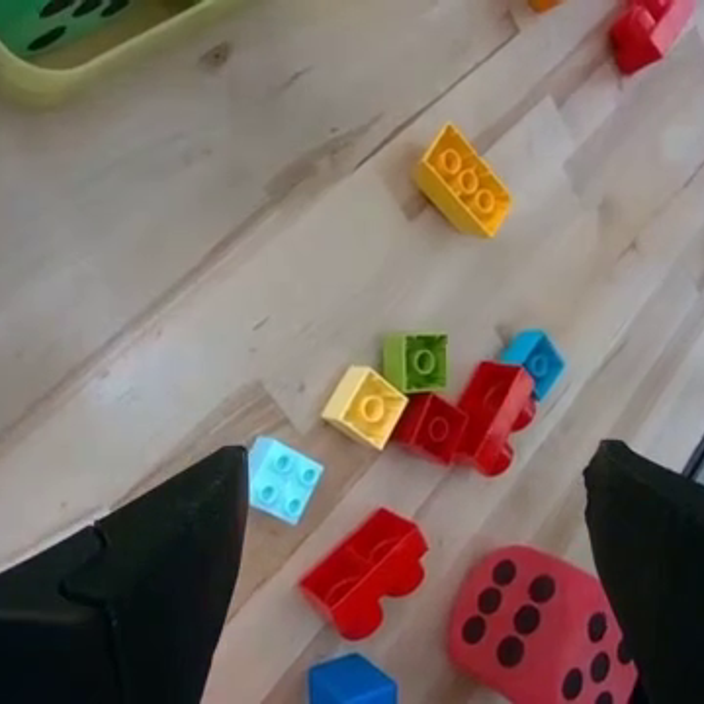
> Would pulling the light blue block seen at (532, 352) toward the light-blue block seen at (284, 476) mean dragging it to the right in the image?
No
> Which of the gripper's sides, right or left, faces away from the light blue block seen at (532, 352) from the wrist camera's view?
Left
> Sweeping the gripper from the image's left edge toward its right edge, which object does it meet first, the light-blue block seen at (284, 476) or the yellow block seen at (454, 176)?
The light-blue block
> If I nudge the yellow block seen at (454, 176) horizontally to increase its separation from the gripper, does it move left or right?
Right
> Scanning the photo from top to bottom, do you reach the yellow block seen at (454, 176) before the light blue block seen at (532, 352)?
Yes
